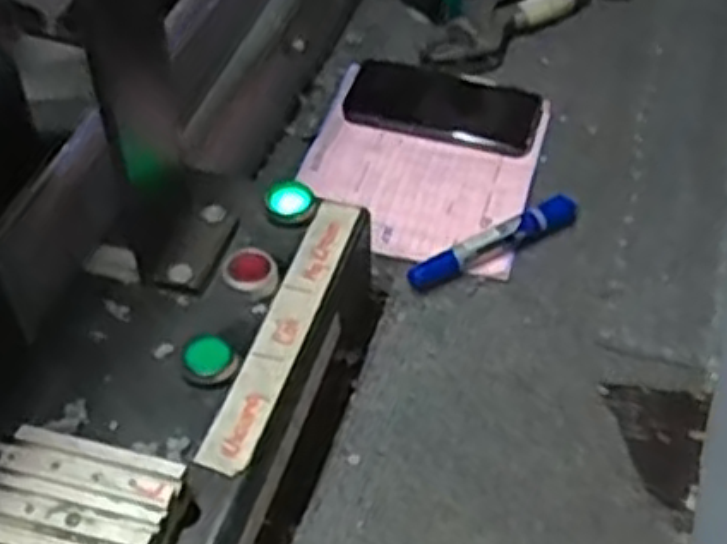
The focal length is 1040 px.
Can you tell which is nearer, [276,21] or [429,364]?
[429,364]

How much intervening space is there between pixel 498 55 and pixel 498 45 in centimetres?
1.7

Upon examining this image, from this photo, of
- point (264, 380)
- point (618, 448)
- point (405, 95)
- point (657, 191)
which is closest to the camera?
point (264, 380)

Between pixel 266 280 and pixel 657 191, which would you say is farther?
pixel 657 191

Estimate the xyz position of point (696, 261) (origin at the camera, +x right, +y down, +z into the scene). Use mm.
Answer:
(231, -7, 699)

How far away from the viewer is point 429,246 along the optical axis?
2.319 feet

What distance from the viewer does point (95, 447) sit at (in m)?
0.475

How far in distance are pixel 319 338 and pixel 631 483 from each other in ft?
0.647

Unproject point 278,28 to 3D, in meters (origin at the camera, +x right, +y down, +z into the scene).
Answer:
(-0.058, -0.173, 0.764)

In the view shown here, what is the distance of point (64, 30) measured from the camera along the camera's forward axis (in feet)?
1.566

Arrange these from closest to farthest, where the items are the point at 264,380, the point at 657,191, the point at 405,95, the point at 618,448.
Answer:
the point at 264,380
the point at 618,448
the point at 657,191
the point at 405,95

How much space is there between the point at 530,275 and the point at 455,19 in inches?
11.43

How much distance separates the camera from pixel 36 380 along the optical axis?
531 mm

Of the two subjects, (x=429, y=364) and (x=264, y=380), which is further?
(x=429, y=364)

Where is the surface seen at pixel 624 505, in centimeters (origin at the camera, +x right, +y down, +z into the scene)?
(14.9, 13.2, 56.9)

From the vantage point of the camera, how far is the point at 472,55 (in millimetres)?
829

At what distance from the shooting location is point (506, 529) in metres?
0.560

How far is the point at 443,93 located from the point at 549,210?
0.546 feet

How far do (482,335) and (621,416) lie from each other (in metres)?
0.103

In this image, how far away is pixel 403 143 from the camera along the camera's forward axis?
77.8 cm

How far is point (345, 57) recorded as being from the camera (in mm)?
865

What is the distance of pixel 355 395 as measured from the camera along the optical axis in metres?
0.627

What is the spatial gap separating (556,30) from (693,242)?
25.2cm
